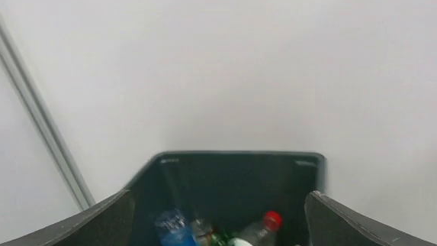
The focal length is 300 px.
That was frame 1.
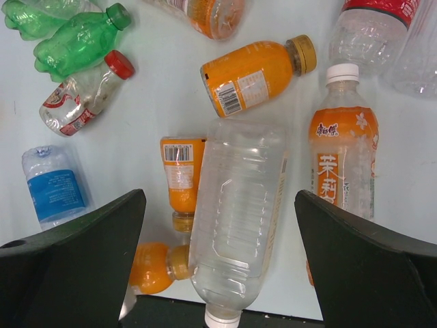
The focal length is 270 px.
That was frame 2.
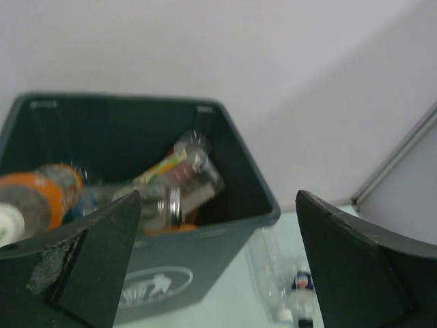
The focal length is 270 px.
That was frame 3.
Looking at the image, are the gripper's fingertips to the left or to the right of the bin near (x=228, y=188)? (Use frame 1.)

left

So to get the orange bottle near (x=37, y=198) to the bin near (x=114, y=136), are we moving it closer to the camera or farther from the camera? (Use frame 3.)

farther

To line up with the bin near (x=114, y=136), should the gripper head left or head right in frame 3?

left

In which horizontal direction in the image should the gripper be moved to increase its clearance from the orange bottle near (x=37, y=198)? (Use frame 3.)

right

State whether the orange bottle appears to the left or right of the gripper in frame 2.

right

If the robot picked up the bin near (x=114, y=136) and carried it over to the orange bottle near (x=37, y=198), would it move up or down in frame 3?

down

